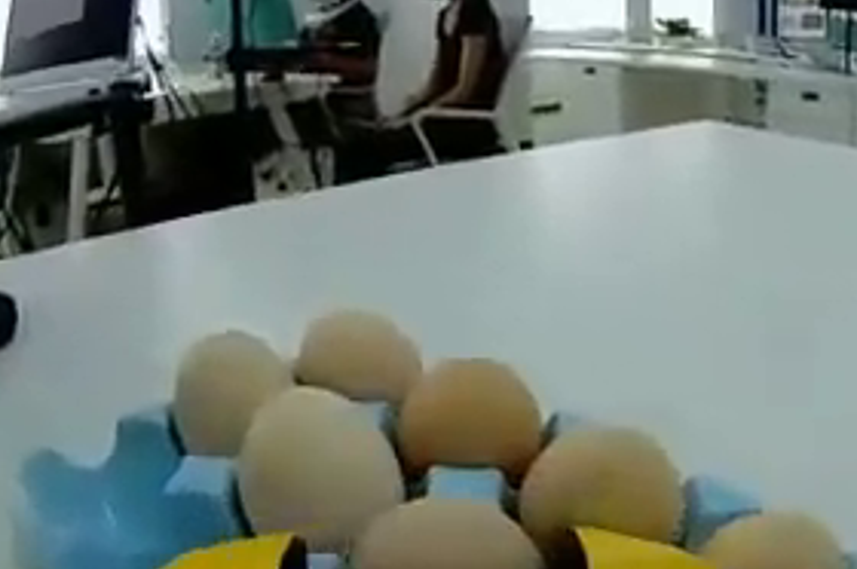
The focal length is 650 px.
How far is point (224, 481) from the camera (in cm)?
15.2
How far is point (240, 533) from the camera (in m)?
0.143
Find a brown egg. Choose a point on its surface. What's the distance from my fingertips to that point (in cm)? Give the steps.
Where the fingertips would meet: at (486, 499), depth: about 12.8 cm
Brown egg: at (466, 411), depth: about 16.2 cm
Ahead = object depth - fingertip depth = 16.2 - 12.8 = 3.4 cm
Right of the fingertips: about -0.3 cm
Down from the fingertips: about -1.0 cm
Distance = sqrt(ahead^2 + right^2 + down^2) = sqrt(3.4^2 + (-0.3)^2 + (-1.0)^2) = 3.6 cm
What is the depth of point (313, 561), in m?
0.124
